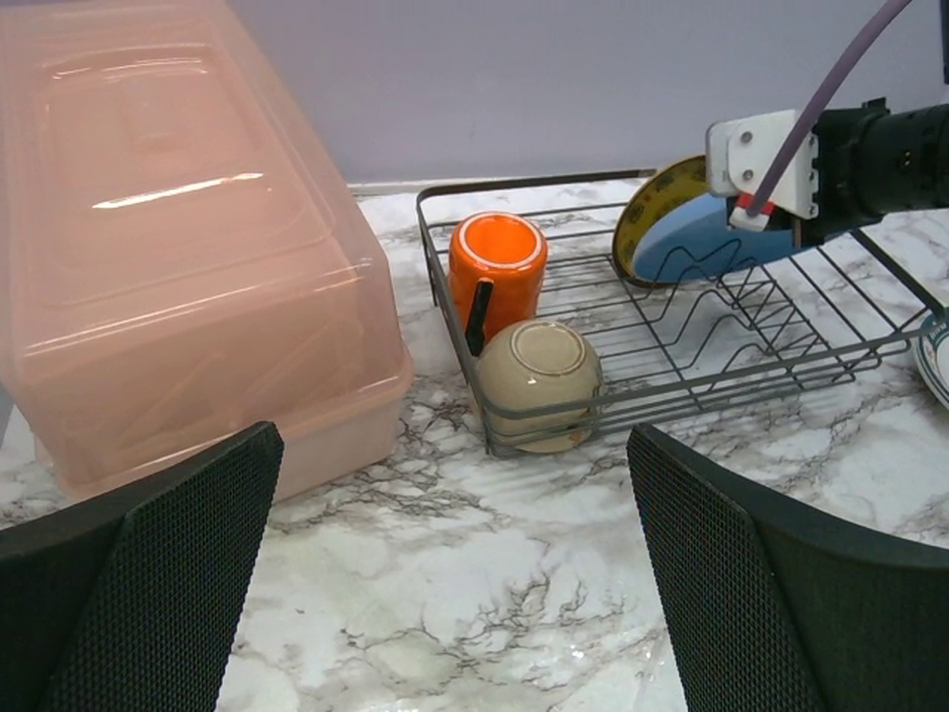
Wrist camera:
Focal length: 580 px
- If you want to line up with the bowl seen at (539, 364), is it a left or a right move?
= right
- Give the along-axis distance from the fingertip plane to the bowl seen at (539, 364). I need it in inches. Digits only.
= 7.8
